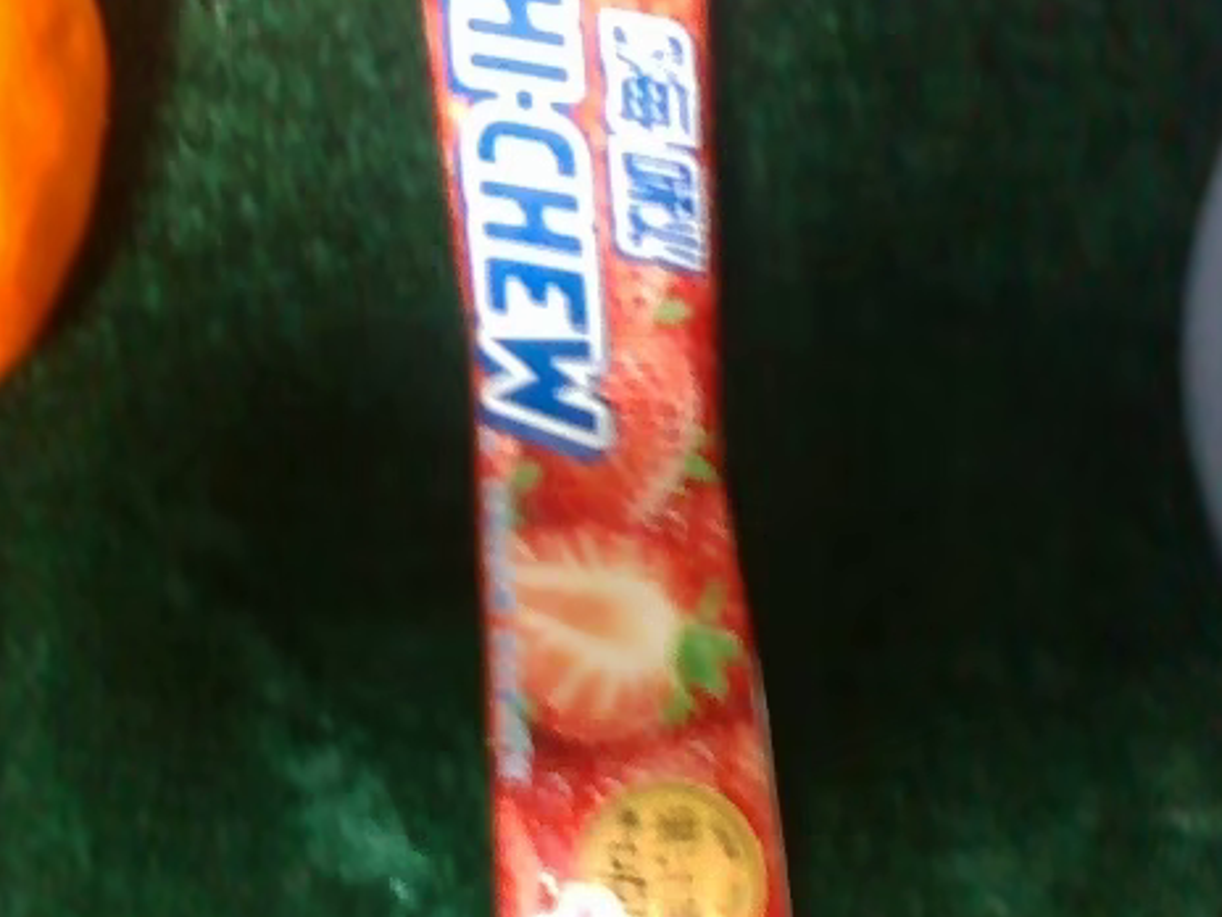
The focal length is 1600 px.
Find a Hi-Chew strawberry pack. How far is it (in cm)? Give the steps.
Location: (607, 533)
Endpoints: (480, 530), (727, 509)
Size in pixels = √((727 − 480)² + (530 − 509)²) = 248 px
True size ≈ 2.5 cm
Distance = focal length × true size ÷ size in pixels = 1600 × 2.5 ÷ 248 = 16.1 cm
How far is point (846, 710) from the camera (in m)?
0.18
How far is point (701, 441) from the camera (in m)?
0.16
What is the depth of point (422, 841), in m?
0.18
